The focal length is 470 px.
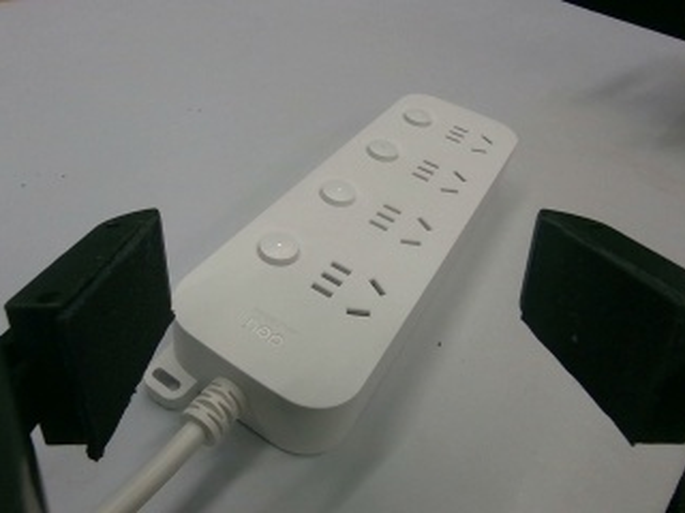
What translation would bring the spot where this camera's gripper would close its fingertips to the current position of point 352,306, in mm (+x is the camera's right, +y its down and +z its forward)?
(5, 21, 48)

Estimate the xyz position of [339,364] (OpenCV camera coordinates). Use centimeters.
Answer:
(-0.1, 3.2, 13.9)

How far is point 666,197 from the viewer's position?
29.2 centimetres

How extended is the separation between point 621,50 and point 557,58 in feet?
0.310

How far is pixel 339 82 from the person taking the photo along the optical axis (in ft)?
1.124

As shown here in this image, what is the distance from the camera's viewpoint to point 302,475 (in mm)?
143

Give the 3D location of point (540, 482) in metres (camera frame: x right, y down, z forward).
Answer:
(0.064, 0.074, 0.155)

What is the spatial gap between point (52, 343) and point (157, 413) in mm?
96

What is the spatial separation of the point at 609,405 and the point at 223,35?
38.7 cm

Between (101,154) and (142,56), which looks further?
(142,56)

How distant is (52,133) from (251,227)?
0.159 metres

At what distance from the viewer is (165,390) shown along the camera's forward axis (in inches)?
5.91

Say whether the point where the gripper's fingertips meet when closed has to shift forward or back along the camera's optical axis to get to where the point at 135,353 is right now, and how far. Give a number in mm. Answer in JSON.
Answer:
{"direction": "back", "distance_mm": 22}

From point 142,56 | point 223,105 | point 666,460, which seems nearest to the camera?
point 666,460

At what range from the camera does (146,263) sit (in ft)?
0.295

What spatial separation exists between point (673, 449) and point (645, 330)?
0.429 feet

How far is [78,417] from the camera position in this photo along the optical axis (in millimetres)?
70

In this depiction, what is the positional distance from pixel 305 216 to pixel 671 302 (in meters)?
0.131

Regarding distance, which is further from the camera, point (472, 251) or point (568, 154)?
point (568, 154)

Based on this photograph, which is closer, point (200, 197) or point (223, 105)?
point (200, 197)

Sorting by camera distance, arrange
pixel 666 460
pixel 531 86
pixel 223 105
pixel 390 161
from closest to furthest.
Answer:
pixel 666 460 → pixel 390 161 → pixel 223 105 → pixel 531 86

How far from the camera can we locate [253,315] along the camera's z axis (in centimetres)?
14.7

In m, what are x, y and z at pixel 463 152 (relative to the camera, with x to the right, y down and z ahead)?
(0.060, -0.052, 0.237)

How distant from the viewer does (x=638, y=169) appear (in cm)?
31.2

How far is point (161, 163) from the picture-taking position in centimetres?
24.4

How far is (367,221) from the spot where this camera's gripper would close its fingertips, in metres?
0.082

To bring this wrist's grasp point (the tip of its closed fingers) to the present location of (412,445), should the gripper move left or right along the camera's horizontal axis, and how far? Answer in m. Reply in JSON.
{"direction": "right", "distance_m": 0.025}
